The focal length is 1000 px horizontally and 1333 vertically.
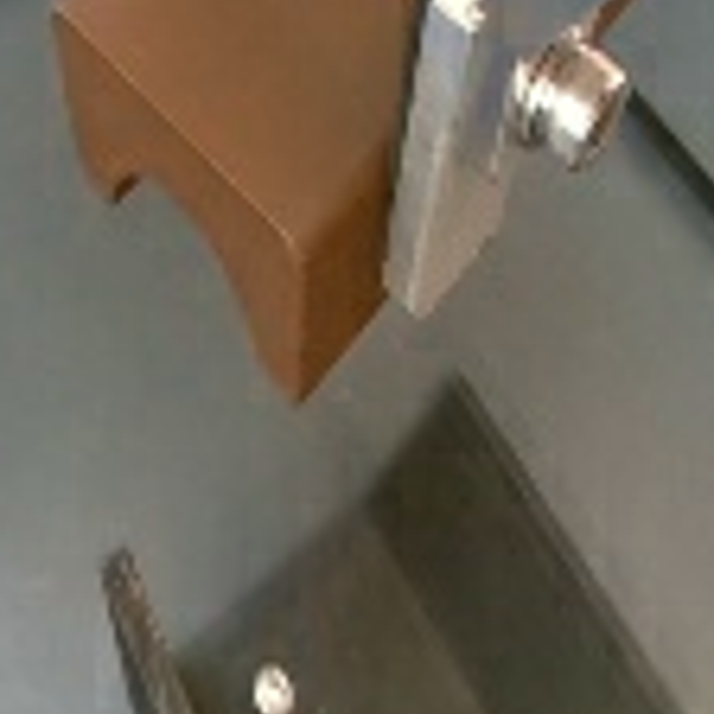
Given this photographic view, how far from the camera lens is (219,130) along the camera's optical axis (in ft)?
0.421

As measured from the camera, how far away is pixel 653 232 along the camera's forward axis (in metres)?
0.347

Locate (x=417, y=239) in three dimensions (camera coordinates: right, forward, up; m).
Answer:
(0.007, 0.126, 0.011)

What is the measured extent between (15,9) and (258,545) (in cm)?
18.3

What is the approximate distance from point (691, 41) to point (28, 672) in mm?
261

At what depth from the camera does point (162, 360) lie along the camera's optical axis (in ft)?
1.011

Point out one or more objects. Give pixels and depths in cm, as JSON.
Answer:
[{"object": "arch", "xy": [309, 47], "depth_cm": 13.5}]

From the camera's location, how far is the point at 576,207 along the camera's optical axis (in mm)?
348

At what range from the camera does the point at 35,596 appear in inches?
10.83

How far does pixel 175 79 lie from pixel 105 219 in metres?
0.203

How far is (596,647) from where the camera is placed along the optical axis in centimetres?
25.4

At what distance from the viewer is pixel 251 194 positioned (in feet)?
0.408

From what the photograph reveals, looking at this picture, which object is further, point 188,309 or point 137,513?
point 188,309

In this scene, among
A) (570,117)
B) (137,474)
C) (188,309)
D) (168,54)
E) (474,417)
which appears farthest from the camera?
(188,309)

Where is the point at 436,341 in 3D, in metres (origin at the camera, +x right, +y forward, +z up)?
(0.024, 0.322, 0.004)

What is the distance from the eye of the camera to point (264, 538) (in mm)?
290

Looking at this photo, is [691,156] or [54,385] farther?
[691,156]

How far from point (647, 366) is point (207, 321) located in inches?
5.45
